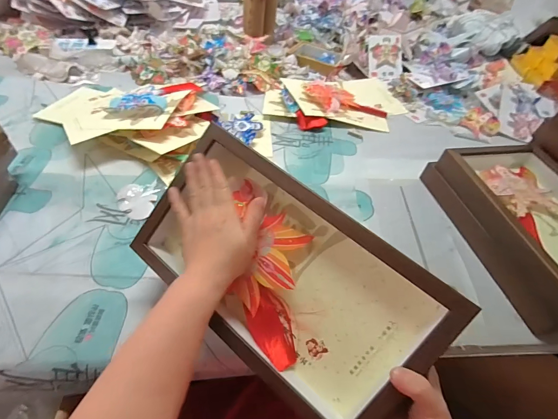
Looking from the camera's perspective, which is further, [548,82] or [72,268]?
[548,82]

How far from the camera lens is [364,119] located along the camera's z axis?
2.799ft

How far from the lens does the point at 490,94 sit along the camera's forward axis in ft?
3.173

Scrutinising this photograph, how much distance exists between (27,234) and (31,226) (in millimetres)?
19

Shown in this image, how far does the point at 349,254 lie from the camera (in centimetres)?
36.5

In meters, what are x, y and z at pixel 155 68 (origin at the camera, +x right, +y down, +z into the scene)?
(-0.359, -0.405, 0.908)

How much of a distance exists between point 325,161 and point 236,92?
0.350 meters

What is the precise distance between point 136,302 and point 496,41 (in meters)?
1.337

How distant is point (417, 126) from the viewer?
34.40 inches

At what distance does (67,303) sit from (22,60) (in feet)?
2.796

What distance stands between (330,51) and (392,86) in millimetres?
247

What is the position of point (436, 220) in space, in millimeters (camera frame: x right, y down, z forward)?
(302, 24, 634)

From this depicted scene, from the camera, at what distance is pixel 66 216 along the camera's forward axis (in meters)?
0.547

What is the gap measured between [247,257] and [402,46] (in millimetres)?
1034

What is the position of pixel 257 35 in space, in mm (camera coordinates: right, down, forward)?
(-76, -593, 1107)

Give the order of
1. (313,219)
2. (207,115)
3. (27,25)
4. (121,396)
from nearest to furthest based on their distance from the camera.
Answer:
(121,396)
(313,219)
(207,115)
(27,25)

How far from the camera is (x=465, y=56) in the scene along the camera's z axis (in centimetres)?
110.7

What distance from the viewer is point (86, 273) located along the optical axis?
481 mm

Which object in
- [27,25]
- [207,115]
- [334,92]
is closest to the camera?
[207,115]

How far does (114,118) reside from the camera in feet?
2.174

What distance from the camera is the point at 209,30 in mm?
1150

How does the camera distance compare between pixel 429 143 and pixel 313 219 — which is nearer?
pixel 313 219

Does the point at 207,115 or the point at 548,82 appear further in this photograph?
the point at 548,82
